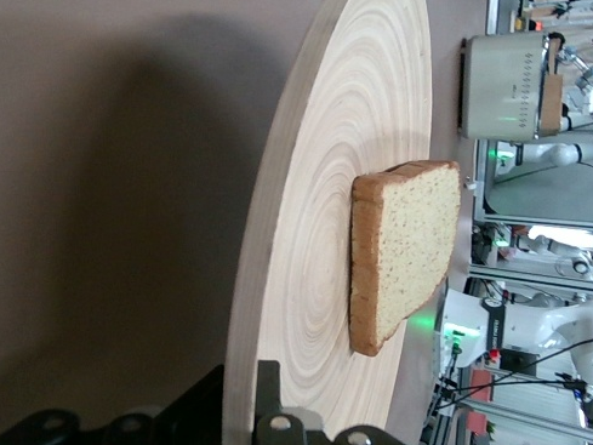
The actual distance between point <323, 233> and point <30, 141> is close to 12.1 centimetres.
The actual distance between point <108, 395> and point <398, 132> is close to 20.5 centimetres.
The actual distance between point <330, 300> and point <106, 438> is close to 13.9 centimetres.
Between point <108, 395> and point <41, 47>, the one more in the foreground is point <41, 47>.
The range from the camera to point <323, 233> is 21.0 centimetres.
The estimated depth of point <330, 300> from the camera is 23.0 centimetres.
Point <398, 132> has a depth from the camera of 27.7 centimetres.
